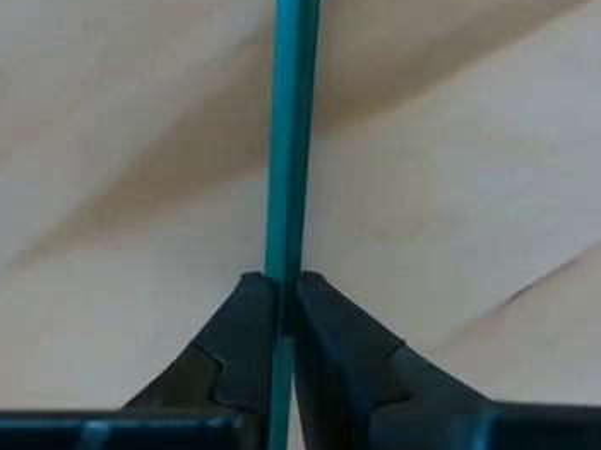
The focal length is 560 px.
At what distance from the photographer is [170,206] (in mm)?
107

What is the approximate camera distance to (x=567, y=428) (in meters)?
0.04

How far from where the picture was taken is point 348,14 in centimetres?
9.9

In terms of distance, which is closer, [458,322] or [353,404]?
[353,404]

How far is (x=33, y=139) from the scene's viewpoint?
0.10 m

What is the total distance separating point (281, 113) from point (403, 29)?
1.06 inches

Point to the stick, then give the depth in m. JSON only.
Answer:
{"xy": [283, 264], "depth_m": 0.115}

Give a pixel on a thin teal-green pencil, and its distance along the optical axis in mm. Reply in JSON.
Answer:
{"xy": [291, 82], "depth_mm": 100}

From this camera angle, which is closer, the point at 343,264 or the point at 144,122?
the point at 144,122

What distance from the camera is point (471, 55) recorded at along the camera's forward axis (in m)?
0.11

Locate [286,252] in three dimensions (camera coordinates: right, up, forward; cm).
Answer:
(-0.3, -0.6, 11.4)

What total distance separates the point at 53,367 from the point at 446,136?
0.10 meters

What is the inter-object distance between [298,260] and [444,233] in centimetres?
3.3

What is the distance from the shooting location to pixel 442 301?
0.438 ft

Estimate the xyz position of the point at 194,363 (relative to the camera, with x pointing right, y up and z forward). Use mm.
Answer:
(-13, -17, 68)

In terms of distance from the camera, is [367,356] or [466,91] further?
[466,91]

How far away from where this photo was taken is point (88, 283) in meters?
0.11

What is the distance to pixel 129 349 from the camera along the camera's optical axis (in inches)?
4.72

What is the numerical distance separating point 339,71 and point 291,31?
12 millimetres
